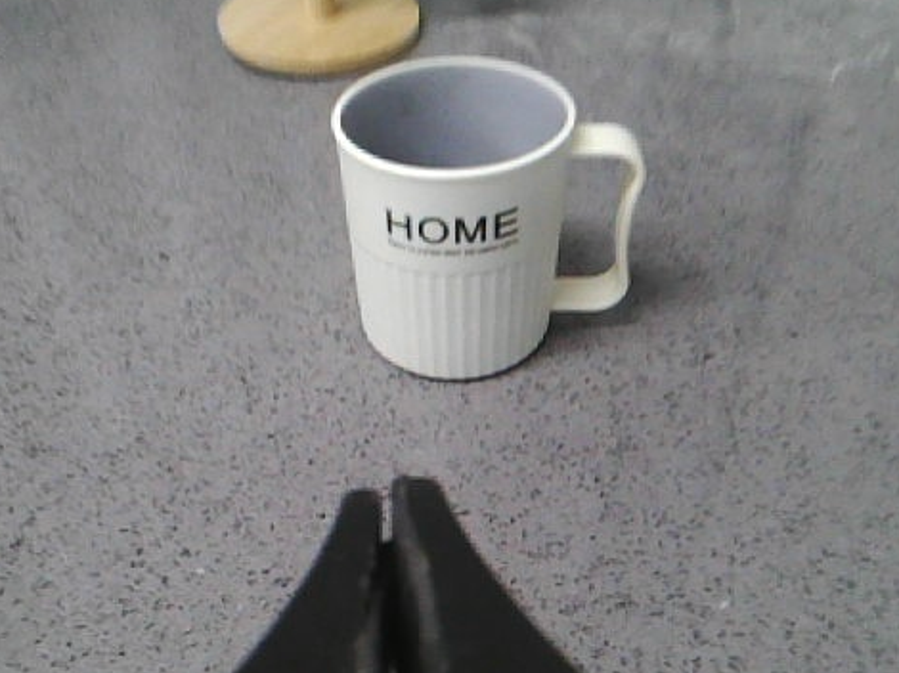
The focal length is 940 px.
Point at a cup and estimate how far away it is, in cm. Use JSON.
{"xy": [454, 142], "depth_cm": 36.7}
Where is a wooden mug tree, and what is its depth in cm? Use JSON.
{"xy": [318, 21], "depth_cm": 57.5}
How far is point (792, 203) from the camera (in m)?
0.430
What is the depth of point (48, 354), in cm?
37.6
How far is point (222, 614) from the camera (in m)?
0.286
